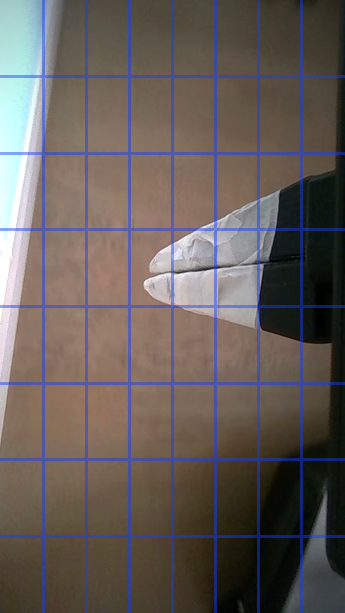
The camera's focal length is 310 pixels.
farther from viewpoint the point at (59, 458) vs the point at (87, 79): The point at (87, 79).
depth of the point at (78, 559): 20.0in.
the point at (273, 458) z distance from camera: 24.4in.
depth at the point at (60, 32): 34.0in.
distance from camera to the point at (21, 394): 22.6in.
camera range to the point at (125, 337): 25.5in.
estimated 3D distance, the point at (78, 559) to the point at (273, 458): 15.5in.
